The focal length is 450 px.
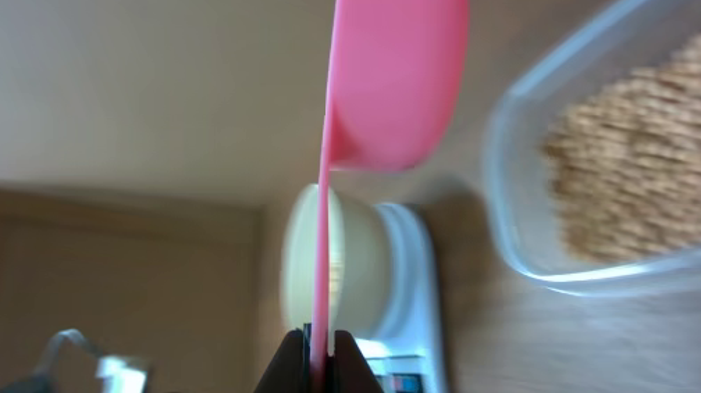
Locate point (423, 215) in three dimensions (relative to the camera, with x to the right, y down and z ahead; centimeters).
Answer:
(7.4, 2.0, 46.9)

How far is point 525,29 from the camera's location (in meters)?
0.364

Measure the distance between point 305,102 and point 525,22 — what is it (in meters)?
0.470

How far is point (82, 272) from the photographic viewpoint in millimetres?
1071

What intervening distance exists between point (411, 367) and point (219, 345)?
85.3 centimetres

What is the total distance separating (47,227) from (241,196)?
483 millimetres

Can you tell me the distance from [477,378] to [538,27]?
0.910ft

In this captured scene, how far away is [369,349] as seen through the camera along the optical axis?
0.489m

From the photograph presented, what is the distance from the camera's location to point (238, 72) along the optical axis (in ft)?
2.279

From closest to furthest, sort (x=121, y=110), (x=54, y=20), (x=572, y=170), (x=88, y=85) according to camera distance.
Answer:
1. (x=572, y=170)
2. (x=54, y=20)
3. (x=88, y=85)
4. (x=121, y=110)

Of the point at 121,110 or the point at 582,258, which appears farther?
the point at 121,110

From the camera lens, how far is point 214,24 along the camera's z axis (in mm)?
592

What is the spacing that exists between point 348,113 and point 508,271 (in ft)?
0.883

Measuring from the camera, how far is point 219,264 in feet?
3.935

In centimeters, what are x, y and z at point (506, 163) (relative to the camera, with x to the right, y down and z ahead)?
(9.0, -1.9, 26.7)

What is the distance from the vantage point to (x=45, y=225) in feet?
3.515

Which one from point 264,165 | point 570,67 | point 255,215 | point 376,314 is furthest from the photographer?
point 255,215

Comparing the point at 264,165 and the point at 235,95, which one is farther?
the point at 264,165

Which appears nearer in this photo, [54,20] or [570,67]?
[570,67]

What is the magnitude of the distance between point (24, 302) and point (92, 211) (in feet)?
0.844

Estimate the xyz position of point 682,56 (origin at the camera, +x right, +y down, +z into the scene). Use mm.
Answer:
(150, -64, 211)

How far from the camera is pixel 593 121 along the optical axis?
0.813 feet

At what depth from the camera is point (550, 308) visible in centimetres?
31.0
